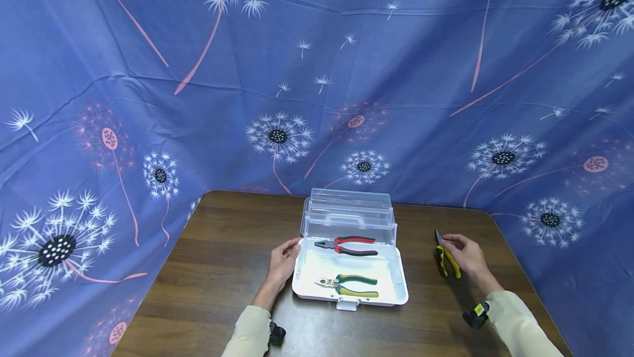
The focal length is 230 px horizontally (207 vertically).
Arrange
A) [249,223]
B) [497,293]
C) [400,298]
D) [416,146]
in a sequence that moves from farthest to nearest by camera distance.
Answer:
[249,223] → [416,146] → [400,298] → [497,293]

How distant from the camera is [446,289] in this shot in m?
0.62

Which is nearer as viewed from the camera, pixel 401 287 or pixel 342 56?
pixel 342 56

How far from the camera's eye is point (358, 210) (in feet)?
2.49

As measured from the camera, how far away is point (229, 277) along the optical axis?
612 millimetres

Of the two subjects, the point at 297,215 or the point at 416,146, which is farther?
the point at 297,215

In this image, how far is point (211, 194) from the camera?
0.85 meters

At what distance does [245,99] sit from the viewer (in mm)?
526

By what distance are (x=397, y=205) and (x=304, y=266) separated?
43.8 centimetres

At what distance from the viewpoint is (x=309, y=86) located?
0.50 metres

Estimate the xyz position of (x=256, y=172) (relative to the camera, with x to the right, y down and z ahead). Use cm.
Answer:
(-17.7, -2.2, 74.5)

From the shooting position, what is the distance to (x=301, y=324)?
54.1 centimetres

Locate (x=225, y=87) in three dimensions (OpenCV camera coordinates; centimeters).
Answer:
(-18.5, -21.9, 49.7)

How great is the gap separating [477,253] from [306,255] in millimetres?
424

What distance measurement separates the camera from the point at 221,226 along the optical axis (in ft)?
2.37

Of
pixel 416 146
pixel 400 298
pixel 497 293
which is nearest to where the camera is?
pixel 497 293

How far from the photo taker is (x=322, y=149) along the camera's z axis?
63.3cm

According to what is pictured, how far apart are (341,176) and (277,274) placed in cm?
37.7

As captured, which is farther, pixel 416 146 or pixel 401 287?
pixel 416 146

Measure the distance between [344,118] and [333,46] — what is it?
16.1cm

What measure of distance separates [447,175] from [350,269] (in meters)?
0.44

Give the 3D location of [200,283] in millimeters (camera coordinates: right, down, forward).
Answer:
(-291, 304, 602)

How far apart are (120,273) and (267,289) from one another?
11.77 inches
